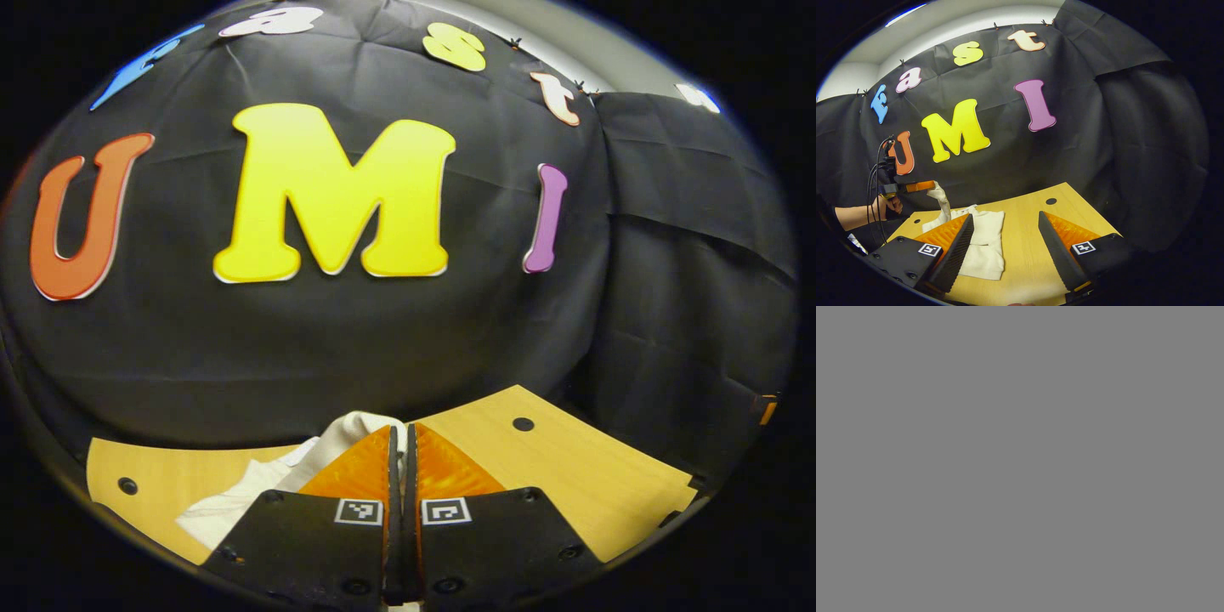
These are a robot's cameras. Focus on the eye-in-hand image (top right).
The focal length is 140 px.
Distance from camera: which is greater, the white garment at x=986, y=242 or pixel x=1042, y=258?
The white garment at x=986, y=242 is the more distant one.
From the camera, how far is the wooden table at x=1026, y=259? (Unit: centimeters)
About 29.5 cm.
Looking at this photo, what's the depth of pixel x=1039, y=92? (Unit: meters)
Approximately 0.661 m.
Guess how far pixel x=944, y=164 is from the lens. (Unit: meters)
Roughly 0.691 m.
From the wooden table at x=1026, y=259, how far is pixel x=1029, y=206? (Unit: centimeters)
Straight line: 33.0 cm.
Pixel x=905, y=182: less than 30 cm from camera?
no
